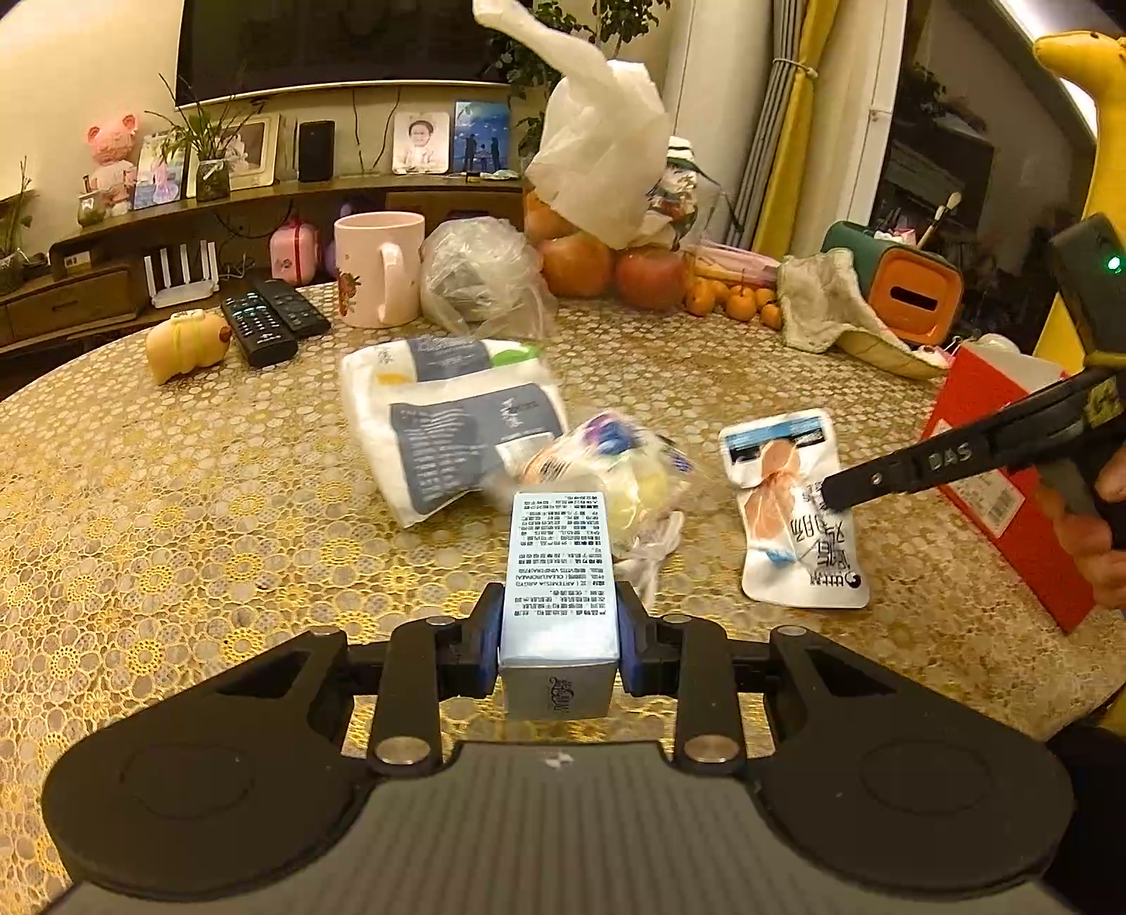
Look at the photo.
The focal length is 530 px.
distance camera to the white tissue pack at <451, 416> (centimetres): 25
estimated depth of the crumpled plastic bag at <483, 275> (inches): 16
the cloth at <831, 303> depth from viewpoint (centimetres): 59
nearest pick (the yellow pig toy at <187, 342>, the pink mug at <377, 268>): yellow pig toy
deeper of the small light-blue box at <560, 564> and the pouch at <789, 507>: pouch
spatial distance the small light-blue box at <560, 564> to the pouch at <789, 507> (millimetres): 152
